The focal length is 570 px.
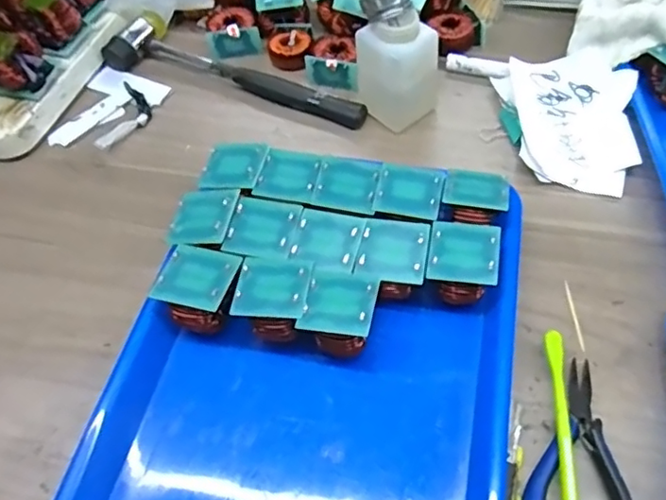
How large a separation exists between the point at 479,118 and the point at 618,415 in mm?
299

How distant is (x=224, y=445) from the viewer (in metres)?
0.374

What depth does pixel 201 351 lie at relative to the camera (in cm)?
41.0

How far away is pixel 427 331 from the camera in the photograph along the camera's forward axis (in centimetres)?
40.2

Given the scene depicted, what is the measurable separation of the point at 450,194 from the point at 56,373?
30.3cm

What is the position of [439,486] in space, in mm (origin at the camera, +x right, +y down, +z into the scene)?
(66, 144, 340)

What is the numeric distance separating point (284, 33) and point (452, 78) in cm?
17.7

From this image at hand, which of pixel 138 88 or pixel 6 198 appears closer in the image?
pixel 6 198

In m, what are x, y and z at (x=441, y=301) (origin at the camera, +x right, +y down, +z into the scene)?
(0.080, 0.038, 0.409)

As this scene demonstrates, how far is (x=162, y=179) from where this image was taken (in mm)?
521

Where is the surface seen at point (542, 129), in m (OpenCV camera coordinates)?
(0.189, -0.108, 0.497)

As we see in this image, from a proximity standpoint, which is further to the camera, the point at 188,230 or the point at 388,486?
the point at 188,230

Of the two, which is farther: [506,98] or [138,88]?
[138,88]

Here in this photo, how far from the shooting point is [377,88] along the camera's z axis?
0.512 m

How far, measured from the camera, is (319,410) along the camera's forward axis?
37.9cm

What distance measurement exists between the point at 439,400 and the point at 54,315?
0.292 metres

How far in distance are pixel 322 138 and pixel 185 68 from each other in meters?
0.184

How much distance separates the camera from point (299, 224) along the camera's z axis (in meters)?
0.413

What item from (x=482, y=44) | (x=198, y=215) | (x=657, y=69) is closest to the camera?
(x=198, y=215)

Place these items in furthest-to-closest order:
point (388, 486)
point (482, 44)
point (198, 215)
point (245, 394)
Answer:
point (482, 44)
point (198, 215)
point (245, 394)
point (388, 486)

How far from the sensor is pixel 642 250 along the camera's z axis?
426mm

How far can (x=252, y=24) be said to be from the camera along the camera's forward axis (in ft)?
2.020

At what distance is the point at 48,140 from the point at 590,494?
0.536 metres
